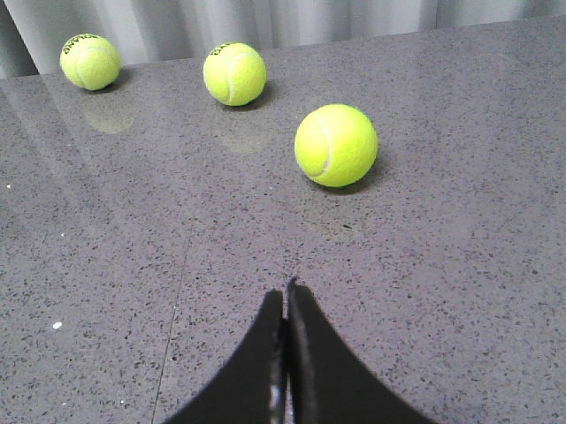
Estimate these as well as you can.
Of pixel (500, 328) and pixel (358, 94), the one nearer the lens is pixel (500, 328).
Pixel (481, 194) lies at roughly 345 millimeters from the camera.
The camera sees pixel (514, 354) at a depth of 242 millimeters.
The estimated depth of pixel (472, 244) from the camera is 307 millimeters.
In this photo, of pixel (156, 177) and pixel (131, 404), the one closer to the camera is pixel (131, 404).
Pixel (472, 244) and pixel (481, 194) sit about 57 millimeters from each other.
